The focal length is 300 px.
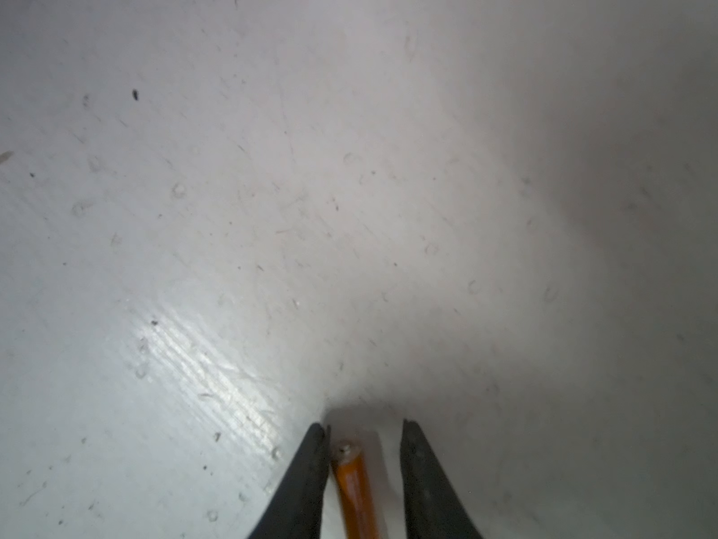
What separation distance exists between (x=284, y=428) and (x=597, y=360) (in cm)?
10.4

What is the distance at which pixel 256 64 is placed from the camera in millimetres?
92

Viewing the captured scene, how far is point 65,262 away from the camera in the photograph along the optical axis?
0.312ft

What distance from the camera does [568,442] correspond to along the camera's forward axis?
0.324ft

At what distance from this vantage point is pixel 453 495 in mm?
67

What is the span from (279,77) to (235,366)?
0.085m

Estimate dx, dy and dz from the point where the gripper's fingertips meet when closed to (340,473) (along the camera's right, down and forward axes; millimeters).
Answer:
(-6, 11, 1)

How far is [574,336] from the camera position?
0.318 feet

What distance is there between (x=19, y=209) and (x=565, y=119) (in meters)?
0.172

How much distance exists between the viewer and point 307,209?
94mm

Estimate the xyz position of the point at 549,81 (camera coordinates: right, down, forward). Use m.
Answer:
(0.060, -0.055, 0.093)

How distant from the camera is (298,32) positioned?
0.300 ft

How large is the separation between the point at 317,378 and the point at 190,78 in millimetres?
95

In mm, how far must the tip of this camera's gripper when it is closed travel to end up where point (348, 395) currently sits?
12

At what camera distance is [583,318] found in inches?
3.81

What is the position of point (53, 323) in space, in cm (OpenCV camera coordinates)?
(-9.5, 1.5, 9.6)

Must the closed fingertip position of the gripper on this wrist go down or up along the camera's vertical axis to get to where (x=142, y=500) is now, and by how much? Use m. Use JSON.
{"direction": "down", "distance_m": 0.020}

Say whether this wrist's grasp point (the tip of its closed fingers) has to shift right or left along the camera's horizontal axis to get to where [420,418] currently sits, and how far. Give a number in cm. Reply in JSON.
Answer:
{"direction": "right", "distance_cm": 1.9}

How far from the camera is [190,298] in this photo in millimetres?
96

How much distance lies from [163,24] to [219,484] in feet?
0.443

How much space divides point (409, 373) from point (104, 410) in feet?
0.317

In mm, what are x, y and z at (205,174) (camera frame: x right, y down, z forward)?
(-47, -27, 93)
